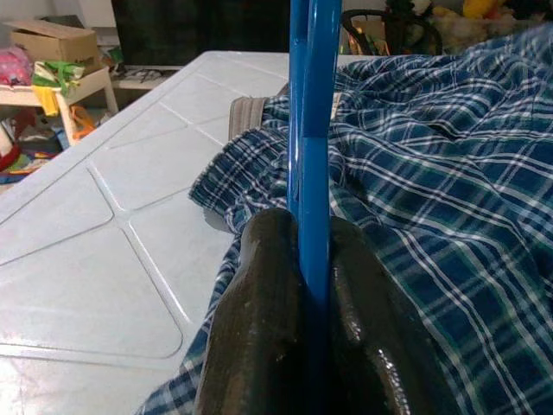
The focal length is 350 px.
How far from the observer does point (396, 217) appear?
15.2 centimetres

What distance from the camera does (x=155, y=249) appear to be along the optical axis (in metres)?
0.217

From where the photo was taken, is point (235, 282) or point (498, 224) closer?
point (235, 282)

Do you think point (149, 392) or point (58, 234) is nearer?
point (149, 392)

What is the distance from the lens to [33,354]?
0.154 meters

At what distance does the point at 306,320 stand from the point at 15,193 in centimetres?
28.1

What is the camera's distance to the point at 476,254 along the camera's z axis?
12.6 centimetres

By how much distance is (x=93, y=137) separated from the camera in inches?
13.96

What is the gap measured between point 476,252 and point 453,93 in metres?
0.158

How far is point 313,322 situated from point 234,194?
17.2 cm

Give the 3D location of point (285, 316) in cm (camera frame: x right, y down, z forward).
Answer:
(0.1, 1.9, 6.0)

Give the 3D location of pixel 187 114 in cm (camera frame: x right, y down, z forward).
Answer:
(-11.2, -10.9, 42.1)

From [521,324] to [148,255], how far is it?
0.187 meters

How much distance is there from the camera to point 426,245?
129mm

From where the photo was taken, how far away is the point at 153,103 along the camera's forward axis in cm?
44.9

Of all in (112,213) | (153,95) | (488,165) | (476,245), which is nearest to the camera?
(476,245)

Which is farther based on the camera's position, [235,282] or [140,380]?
[140,380]

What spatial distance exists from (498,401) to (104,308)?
0.172m

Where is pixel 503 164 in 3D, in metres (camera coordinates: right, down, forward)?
(0.101, -0.019, 0.161)

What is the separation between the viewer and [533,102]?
0.190m

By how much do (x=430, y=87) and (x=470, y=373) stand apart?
22.5 cm

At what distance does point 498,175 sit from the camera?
0.159 meters

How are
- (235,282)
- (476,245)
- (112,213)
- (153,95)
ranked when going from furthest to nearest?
(153,95), (112,213), (476,245), (235,282)
